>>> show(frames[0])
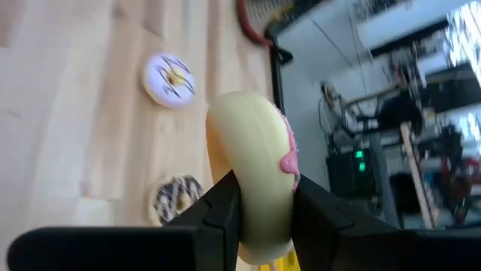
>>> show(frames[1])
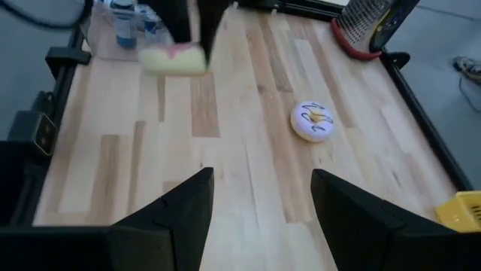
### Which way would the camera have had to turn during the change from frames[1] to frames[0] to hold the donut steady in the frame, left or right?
left

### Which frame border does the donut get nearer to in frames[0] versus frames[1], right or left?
left

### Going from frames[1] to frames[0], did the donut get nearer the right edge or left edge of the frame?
left edge

